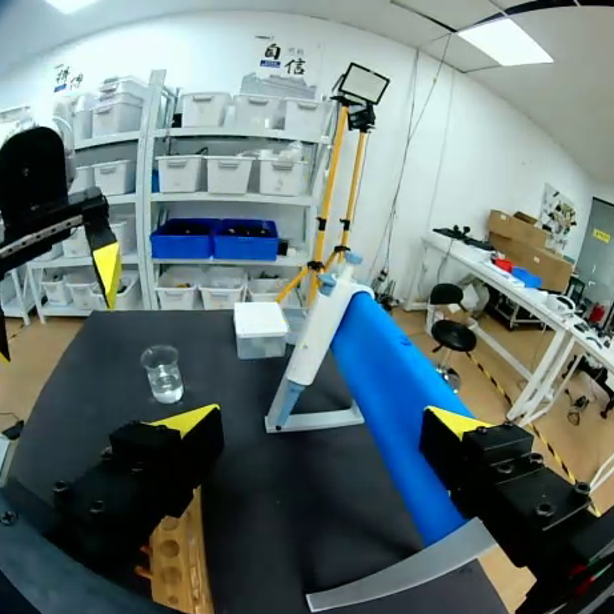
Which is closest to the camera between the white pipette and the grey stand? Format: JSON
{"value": "white pipette"}
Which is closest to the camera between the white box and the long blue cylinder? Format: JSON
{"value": "long blue cylinder"}
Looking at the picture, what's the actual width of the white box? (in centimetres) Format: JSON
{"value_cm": 10.6}
